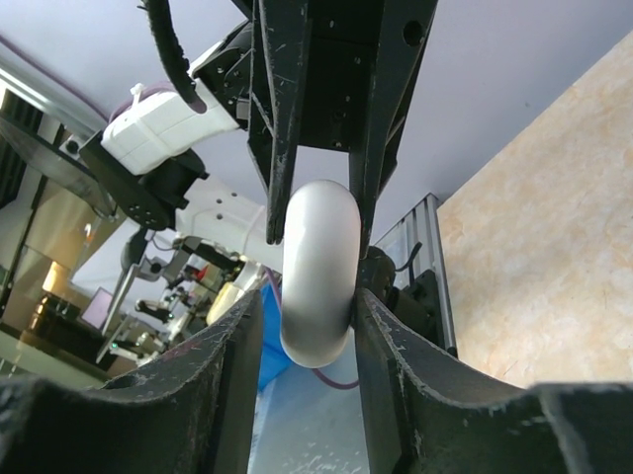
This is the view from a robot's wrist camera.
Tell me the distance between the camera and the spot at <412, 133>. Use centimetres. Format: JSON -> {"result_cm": 72.3}
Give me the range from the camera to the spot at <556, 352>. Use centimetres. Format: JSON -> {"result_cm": 36.7}
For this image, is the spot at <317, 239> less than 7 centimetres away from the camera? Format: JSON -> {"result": false}
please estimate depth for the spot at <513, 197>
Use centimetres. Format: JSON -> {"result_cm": 55.5}
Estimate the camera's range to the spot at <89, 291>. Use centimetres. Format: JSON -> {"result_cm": 382.9}
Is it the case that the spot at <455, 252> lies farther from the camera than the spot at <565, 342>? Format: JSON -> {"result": true}
